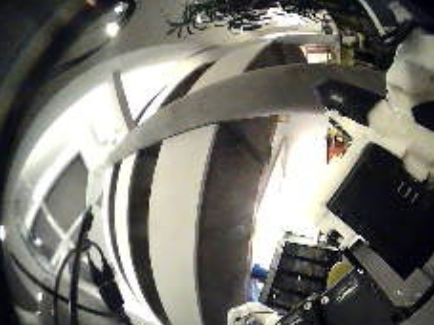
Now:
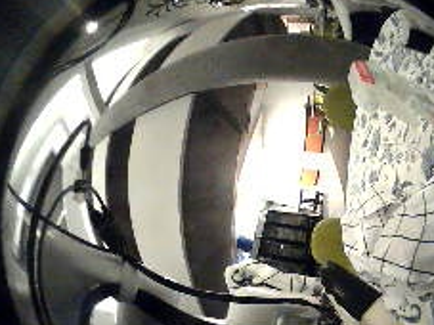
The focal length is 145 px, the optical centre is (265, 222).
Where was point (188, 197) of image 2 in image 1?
[205, 225]
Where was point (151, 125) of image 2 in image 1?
[175, 150]
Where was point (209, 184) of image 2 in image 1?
[227, 213]
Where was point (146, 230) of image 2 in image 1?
[161, 251]
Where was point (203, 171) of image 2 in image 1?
[222, 200]
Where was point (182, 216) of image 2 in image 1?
[197, 243]
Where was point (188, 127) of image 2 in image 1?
[210, 156]
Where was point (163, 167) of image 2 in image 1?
[183, 193]
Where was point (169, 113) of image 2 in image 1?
[192, 141]
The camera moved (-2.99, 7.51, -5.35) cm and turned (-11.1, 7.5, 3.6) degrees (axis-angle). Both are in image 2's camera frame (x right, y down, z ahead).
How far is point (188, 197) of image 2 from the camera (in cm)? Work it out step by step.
Same point in image 1: (205, 225)
Lens distortion: too large to triangulate
Estimated depth ≈ 177.4 cm
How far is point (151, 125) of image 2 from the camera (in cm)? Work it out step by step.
Same point in image 1: (175, 150)
Lens distortion: too large to triangulate
Estimated depth ≈ 142.9 cm
